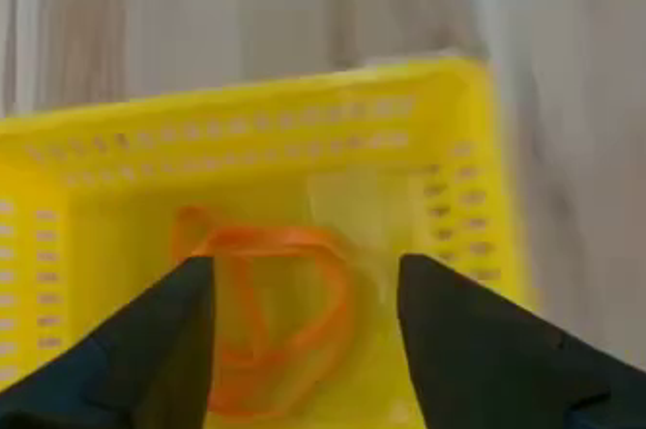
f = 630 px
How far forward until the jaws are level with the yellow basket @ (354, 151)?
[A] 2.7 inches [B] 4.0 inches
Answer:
B
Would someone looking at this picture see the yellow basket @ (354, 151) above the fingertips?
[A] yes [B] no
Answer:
A
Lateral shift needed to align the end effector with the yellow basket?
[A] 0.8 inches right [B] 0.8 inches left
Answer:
A
